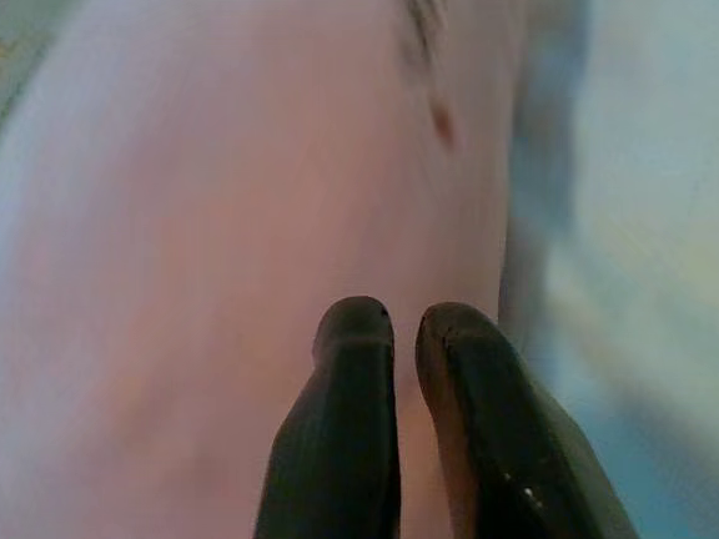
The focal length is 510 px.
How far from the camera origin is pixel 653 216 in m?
0.176

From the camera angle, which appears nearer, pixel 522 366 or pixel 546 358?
pixel 522 366

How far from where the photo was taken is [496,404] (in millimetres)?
66

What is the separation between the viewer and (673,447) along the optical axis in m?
0.144

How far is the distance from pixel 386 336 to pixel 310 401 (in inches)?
0.79

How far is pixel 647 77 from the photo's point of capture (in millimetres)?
203

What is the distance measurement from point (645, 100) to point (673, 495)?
0.475 feet

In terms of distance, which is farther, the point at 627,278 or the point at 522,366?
the point at 627,278

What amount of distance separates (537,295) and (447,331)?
0.346 feet

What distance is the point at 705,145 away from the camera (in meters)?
0.175

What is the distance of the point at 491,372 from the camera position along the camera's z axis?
71 mm

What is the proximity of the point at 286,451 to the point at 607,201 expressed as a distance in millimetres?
170

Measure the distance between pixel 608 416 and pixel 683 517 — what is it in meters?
0.032

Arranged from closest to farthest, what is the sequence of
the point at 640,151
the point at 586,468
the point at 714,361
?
the point at 586,468 → the point at 714,361 → the point at 640,151

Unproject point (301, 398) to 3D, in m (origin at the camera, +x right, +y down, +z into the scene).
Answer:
(-0.008, 0.018, 0.071)

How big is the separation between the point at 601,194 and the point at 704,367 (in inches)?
2.93

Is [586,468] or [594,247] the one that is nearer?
[586,468]

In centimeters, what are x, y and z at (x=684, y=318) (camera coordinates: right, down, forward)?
(10.1, 1.5, 15.5)

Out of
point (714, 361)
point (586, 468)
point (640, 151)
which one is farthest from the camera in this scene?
point (640, 151)

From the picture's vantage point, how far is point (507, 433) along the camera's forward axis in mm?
62

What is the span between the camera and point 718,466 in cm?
13.6

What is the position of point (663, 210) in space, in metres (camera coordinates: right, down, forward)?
(0.106, -0.021, 0.174)

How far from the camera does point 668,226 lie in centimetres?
17.1
